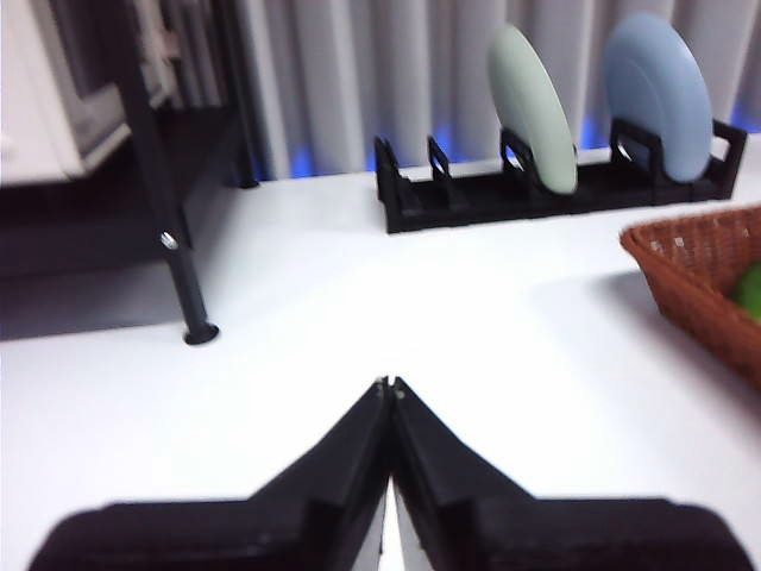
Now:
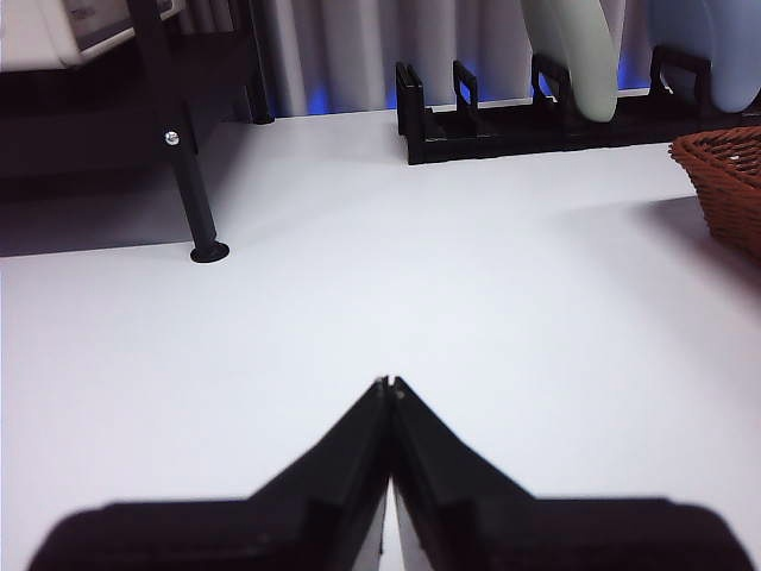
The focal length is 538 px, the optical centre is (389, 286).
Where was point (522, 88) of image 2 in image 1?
[492, 151]
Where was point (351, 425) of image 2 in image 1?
on the gripper
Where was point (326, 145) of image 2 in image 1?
[309, 213]
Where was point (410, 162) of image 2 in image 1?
[389, 230]
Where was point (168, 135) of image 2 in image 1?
[165, 237]
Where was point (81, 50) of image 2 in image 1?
[84, 160]
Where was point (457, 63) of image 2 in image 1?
[431, 139]
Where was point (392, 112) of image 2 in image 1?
[372, 176]
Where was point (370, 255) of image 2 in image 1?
[351, 334]
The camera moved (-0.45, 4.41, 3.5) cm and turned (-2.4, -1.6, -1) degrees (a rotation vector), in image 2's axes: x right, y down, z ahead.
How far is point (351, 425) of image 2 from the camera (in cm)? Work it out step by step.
Match in image 1: it moves with the camera, so can't triangulate
Depth ≈ 10.2 cm
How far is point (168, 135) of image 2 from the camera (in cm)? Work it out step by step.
Match in image 1: (165, 237)
Lens distortion: small
Without the rotation = (165, 237) rotated by (2.4, 1.6, 1) degrees = (182, 211)
Shift in y = 211 - 135 = 76 px
Pixels from centre = 211 - 286 = -75 px
Depth = (focal length * move down - pixels from centre * move ahead) / shift = (538 * 4.41 - (-75) * 3.5) / 76 = (2372.58 - (-262.5)) / 76 = 2635.08 / 76 = 34.7 cm
